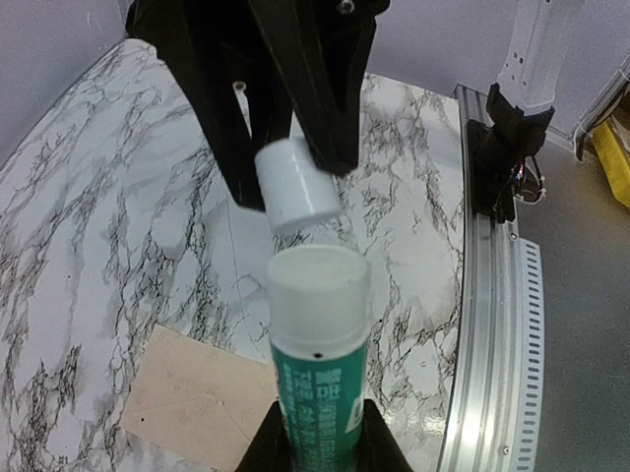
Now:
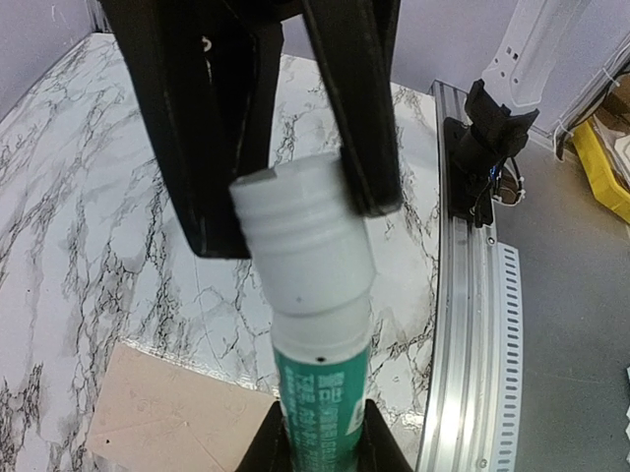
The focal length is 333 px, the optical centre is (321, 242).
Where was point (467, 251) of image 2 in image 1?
[490, 245]
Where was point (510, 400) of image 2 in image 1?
[532, 390]
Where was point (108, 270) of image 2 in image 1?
[149, 258]
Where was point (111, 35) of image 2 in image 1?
[145, 42]
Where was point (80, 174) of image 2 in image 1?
[120, 169]
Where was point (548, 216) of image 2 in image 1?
[569, 214]
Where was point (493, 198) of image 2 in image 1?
[515, 196]
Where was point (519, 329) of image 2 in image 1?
[540, 321]
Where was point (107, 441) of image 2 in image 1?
[142, 419]
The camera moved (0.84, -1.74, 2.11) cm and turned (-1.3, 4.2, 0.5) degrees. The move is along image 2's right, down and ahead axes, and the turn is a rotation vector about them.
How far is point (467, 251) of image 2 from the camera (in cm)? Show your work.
Same point in image 1: (490, 245)
Lens distortion: too large to triangulate
Depth by eye ≈ 38.6 cm
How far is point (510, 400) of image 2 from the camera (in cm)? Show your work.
Same point in image 1: (532, 390)
Lens distortion: too large to triangulate
Depth by eye ≈ 30.7 cm
